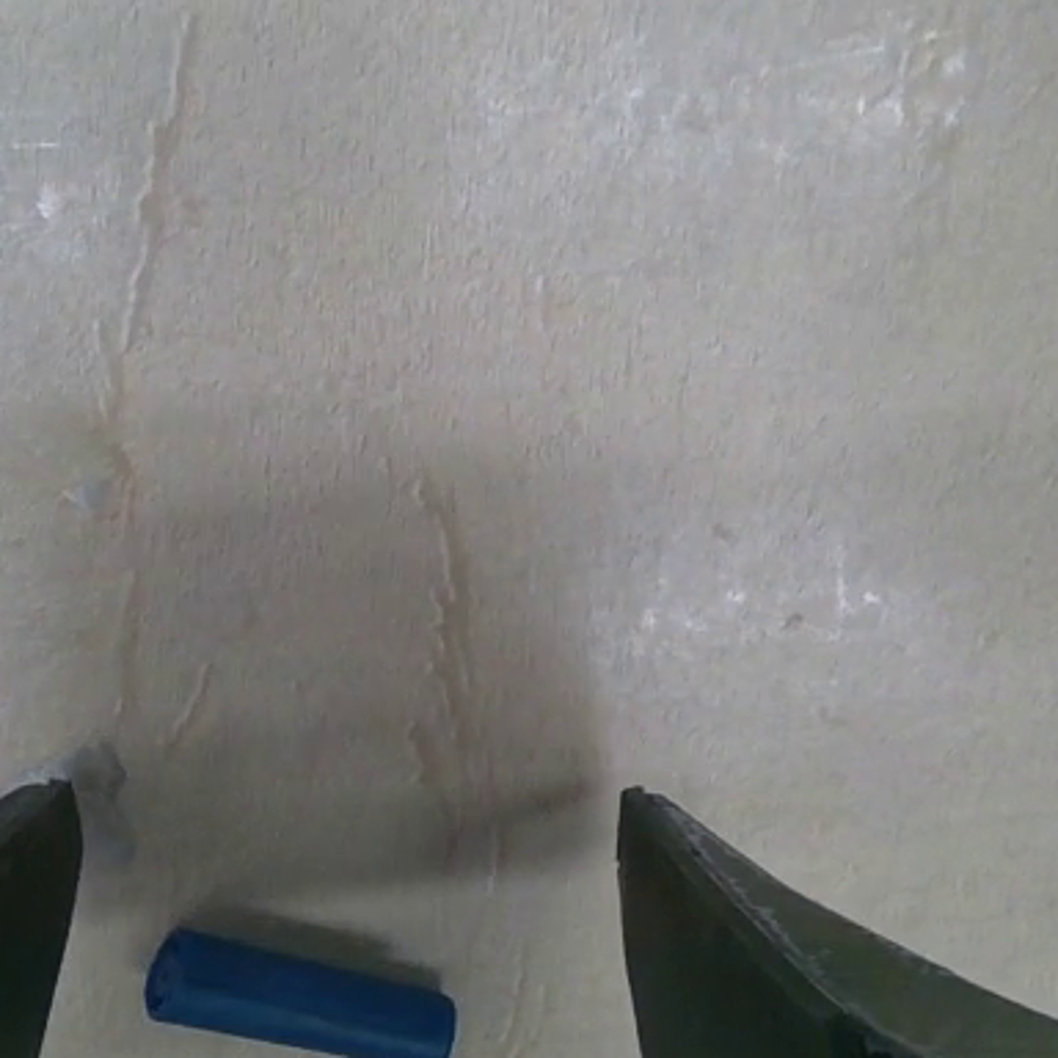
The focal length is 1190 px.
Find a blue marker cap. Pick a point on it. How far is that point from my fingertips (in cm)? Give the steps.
Where the fingertips would meet: pixel (340, 816), depth ≈ 14.8 cm
Blue marker cap: pixel (227, 984), depth ≈ 15.9 cm
Ahead = object depth − fingertip depth = 15.9 − 14.8 = 1.1 cm
Right of the fingertips ≈ -1.6 cm
Down from the fingertips ≈ 2.5 cm
Straight-line distance = √(ahead² + right² + down²) = √(1.1² + (-1.6)² + 2.5²) = 3.2 cm
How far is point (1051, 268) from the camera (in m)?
0.14
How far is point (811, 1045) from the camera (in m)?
0.08
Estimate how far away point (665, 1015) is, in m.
0.12
